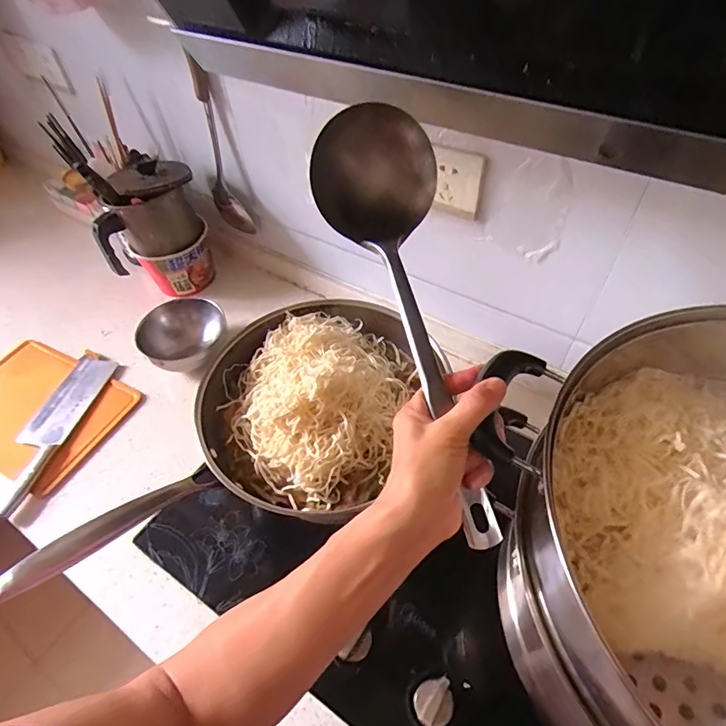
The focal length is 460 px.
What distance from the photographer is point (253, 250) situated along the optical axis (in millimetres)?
952

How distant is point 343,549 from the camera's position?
298 millimetres

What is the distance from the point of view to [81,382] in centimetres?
76.8

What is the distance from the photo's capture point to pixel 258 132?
76.0cm

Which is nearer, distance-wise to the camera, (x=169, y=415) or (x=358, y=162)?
(x=358, y=162)

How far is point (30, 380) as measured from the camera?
796 millimetres

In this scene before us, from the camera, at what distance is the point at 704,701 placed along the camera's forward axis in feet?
0.97

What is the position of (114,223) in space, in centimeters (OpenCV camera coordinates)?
(-41.5, -23.2, 76.5)

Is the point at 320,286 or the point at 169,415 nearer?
the point at 169,415

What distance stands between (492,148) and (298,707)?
65.6cm

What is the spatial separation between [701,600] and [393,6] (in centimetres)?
47.4

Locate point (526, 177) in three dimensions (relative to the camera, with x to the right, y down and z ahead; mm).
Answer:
(191, -216, 535)

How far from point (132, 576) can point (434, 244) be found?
598 mm

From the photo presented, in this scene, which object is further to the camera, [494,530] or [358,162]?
[358,162]

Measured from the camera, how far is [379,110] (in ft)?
1.22

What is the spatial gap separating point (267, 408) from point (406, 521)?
28.2 cm

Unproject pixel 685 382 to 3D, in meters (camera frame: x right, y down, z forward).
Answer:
(0.299, 0.018, 0.425)

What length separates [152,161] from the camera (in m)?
0.79

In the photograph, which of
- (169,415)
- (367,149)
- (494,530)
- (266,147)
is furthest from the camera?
(266,147)

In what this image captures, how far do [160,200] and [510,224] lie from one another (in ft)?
1.77

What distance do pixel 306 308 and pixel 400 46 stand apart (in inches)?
13.91

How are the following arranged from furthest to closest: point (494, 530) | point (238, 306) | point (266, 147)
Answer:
point (238, 306)
point (266, 147)
point (494, 530)

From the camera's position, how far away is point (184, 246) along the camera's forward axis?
83.8 centimetres
